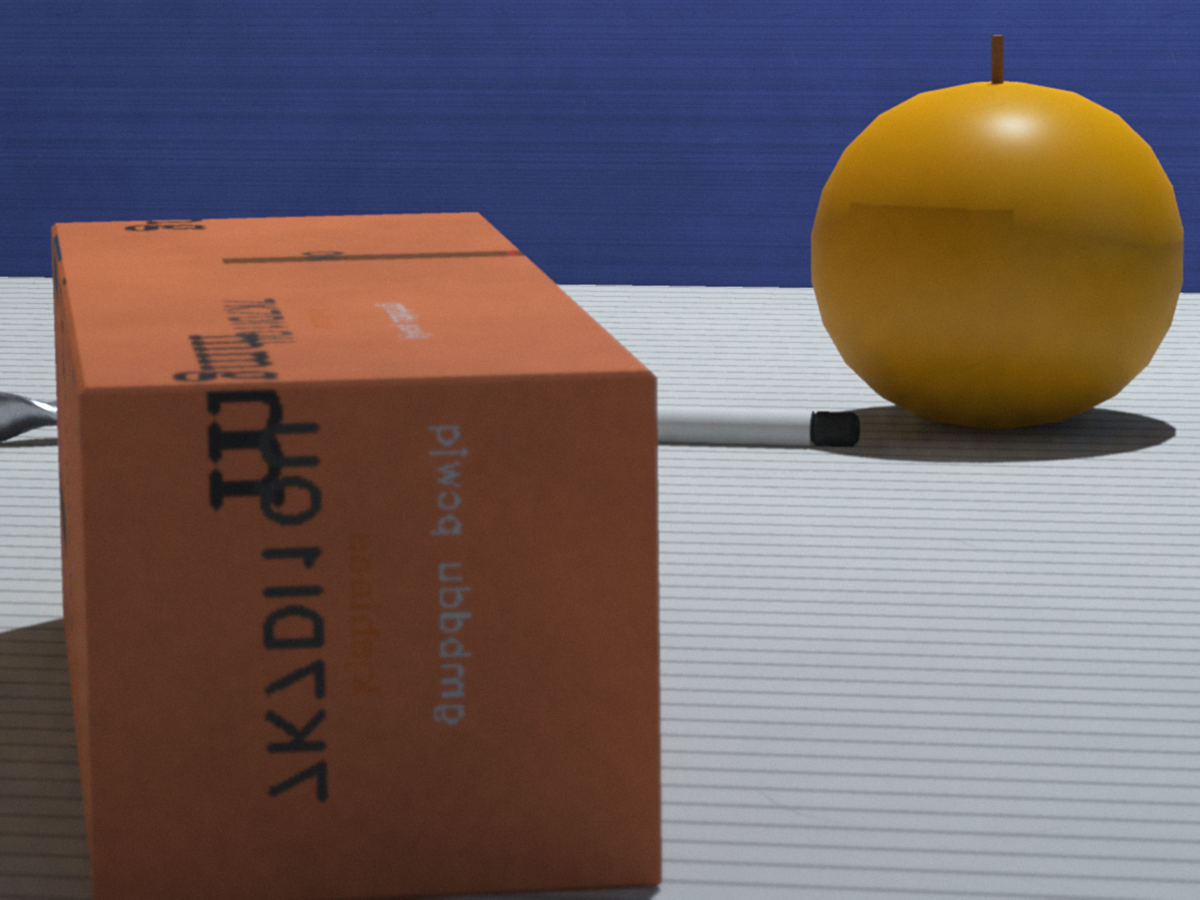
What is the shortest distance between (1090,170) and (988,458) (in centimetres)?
6.3

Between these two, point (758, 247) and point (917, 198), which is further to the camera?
point (758, 247)

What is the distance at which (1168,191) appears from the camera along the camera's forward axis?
3.115 feet

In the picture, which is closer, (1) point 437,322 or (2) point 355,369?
(2) point 355,369

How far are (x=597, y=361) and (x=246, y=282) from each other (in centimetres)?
10.4

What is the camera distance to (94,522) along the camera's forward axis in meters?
0.565

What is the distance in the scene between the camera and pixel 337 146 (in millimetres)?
1592

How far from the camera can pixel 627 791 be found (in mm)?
580

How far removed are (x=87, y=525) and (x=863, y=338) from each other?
15.73 inches

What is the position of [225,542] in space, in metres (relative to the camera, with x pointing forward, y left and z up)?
(0.568, 0.047, -0.012)

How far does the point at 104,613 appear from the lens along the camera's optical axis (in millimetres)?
567

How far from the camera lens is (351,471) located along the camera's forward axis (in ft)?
1.865

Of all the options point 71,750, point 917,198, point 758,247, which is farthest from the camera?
point 758,247

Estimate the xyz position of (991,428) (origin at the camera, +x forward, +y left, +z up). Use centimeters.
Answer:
(96.2, -8.3, 0.5)

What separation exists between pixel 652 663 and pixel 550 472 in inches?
1.11

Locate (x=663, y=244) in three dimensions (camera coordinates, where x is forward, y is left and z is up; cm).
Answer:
(157.3, -2.2, 7.1)

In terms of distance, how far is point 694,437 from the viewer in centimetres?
94.6

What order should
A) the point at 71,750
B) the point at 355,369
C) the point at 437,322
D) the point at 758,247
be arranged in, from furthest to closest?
1. the point at 758,247
2. the point at 71,750
3. the point at 437,322
4. the point at 355,369

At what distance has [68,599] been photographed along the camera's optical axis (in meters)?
0.702

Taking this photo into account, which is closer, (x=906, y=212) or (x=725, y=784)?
(x=725, y=784)

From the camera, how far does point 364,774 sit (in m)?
0.575

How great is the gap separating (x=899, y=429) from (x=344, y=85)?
653 mm

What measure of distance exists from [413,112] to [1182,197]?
0.885 feet
